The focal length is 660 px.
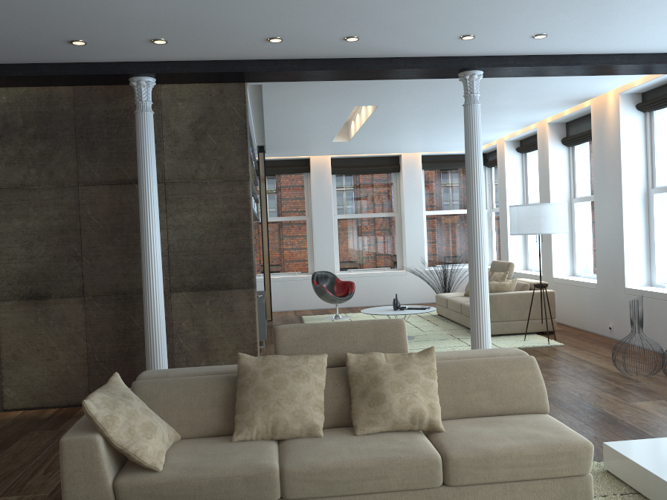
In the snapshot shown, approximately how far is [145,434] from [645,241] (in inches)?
265

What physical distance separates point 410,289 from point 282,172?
3453 mm

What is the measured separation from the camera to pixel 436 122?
9425mm

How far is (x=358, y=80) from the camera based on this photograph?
6.61 metres

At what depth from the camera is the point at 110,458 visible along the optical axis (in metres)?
3.13

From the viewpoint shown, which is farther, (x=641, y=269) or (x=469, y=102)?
(x=641, y=269)

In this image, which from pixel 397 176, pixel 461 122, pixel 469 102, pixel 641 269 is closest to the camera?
pixel 469 102

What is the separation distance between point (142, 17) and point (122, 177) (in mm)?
1879

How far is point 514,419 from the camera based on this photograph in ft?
12.0

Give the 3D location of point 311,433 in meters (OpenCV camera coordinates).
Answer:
(-0.11, 0.97, 3.49)

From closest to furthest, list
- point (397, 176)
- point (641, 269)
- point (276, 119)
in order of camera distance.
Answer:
point (641, 269) → point (276, 119) → point (397, 176)

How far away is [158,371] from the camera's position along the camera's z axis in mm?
3923

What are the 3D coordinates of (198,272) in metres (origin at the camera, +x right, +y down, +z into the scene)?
(-1.25, 0.21, 6.09)

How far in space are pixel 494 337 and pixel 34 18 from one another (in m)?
6.48

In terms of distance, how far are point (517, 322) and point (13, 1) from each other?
687 centimetres

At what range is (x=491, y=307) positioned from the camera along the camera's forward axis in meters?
8.70

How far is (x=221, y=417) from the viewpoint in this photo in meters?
3.62

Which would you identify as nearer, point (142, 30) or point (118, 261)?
point (142, 30)

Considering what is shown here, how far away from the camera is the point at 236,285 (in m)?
6.12

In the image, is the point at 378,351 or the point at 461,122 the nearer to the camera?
the point at 378,351

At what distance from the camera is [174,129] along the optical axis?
6040 millimetres

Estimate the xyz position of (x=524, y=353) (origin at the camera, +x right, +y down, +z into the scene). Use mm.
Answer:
(1167, 631, 4017)

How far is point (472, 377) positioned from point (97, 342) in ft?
12.1
